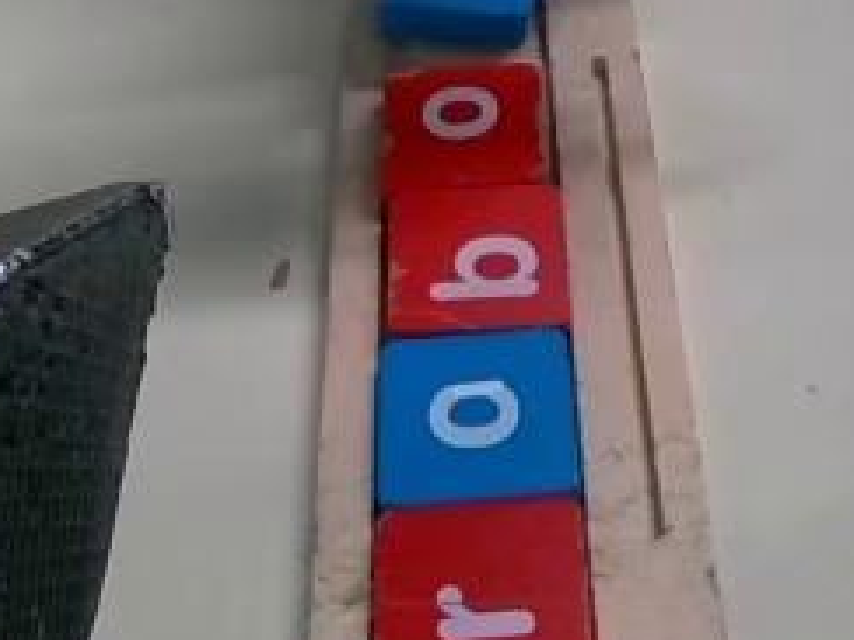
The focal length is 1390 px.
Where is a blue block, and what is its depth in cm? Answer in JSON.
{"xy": [470, 407], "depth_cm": 22.3}
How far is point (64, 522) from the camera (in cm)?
8.1
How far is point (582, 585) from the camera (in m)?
0.202
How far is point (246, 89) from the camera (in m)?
0.290
